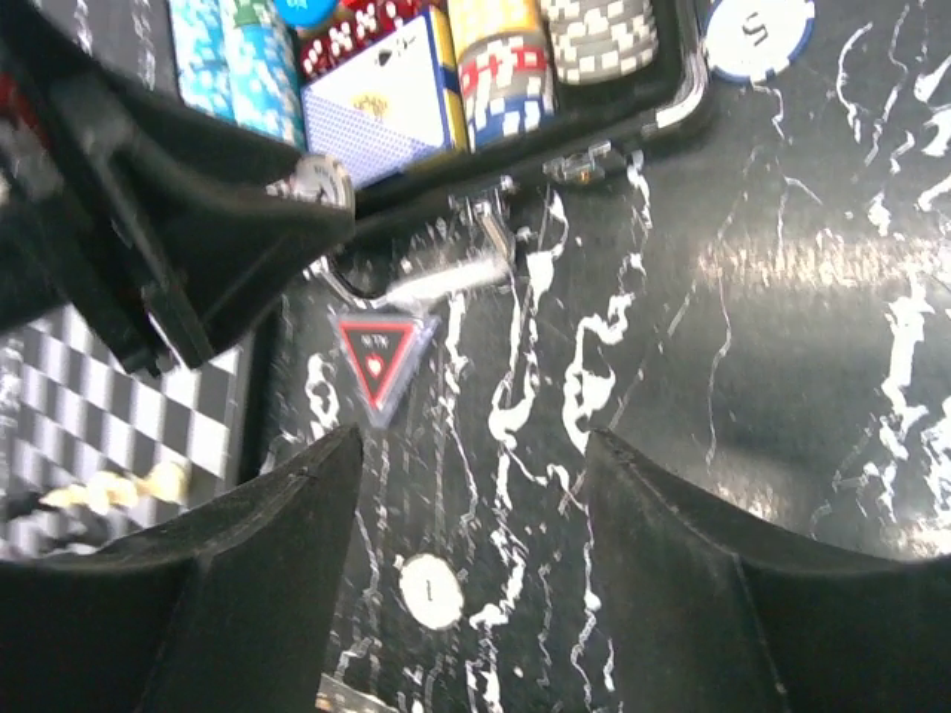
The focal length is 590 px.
| required lateral move for the triangular all-in marker | Left. |
